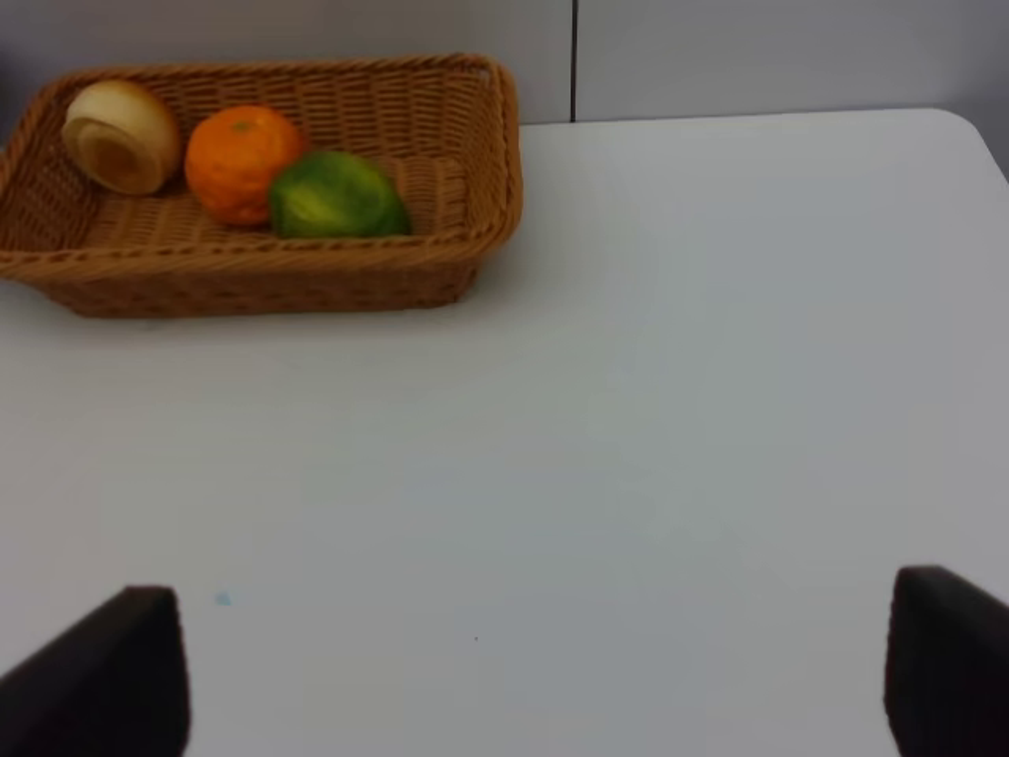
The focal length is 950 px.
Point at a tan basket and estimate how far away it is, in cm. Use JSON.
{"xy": [114, 256], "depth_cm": 48.7}
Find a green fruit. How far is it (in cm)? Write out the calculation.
Pixel: (335, 193)
Edges: (270, 194), (396, 194)
Apparent span = 396 - 270 = 126 px
Real span ~ 6.8 cm
Depth = focal length * real span / apparent span = 950 * 6.8 / 126 = 51.3 cm
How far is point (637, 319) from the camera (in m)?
0.53
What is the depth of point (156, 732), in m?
0.11
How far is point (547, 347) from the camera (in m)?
0.52
